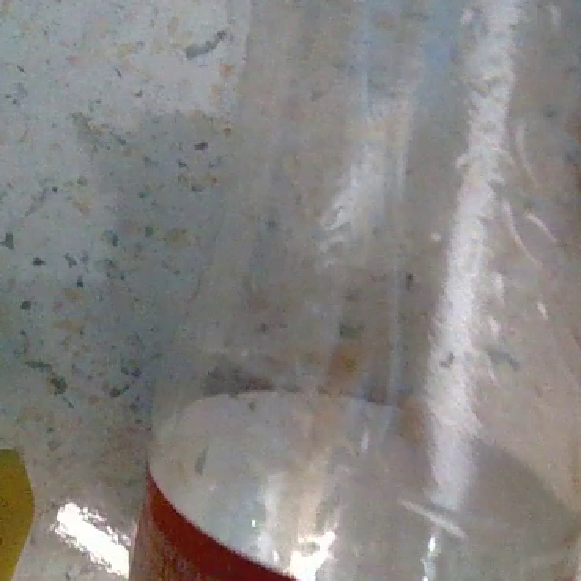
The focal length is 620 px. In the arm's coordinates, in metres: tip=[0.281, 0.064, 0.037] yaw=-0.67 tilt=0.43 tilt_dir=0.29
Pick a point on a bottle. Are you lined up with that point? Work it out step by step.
Bottle: at (375, 402)
Going straight down, the gripper lands at: (329, 485)
Error right in the image ≈ 0.016 m
Error up in the image ≈ 0.002 m
Image right, in the arm's axes = (cos(yaw), sin(yaw)) = (cos(-0.67), sin(-0.67)) = (0.784, -0.621)
Image up, in the arm's axes = (-sin(yaw), cos(yaw)) = (0.621, 0.784)
Move = error right × image right + error up × image up = 0.016 × (0.784, -0.621) + 0.002 × (0.621, 0.784) = (0.014, -0.008) m
New position = tip + move = (0.281, 0.064) + (0.014, -0.008) = (0.295, 0.056) m
Distance to move = √(0.014² + (-0.008)²) = 0.016 m
Lined up (within 0.02 m)? 0.016 < 0.02, so yes
